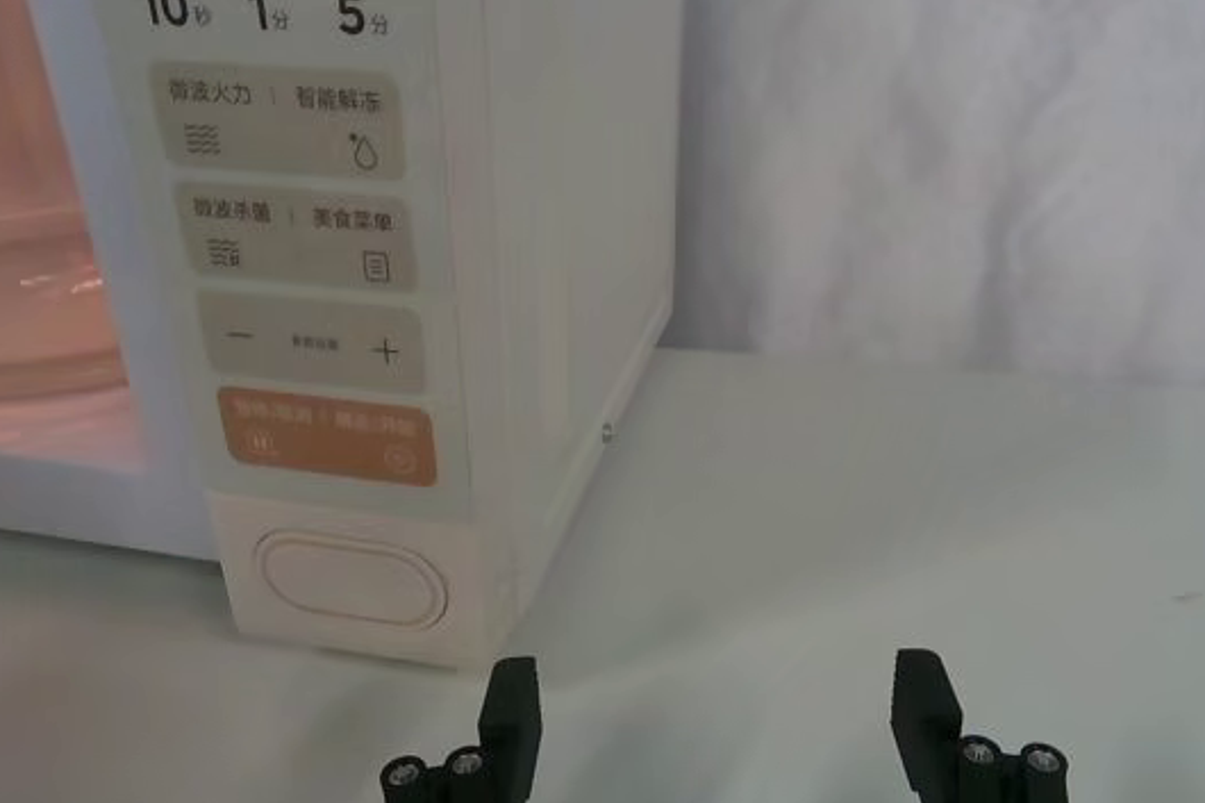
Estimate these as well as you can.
<question>length the button located at (x=351, y=585) please
Give it in centimetres.</question>
<answer>Best guess, 5.6 centimeters.</answer>
<question>Report the depth value at the button located at (x=351, y=585). Give it in centimetres.</question>
<answer>It's roughly 25.1 centimeters from the lens.</answer>
